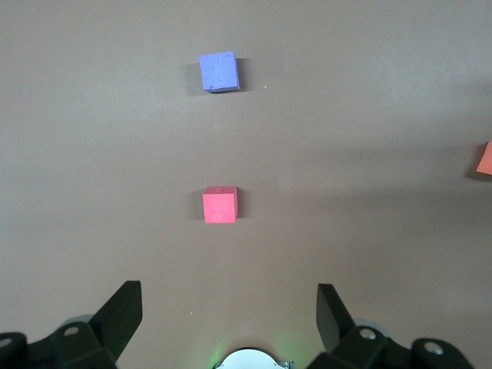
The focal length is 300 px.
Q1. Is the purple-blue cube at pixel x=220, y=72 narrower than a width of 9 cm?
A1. yes

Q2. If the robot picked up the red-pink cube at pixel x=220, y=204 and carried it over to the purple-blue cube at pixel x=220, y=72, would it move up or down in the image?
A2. up

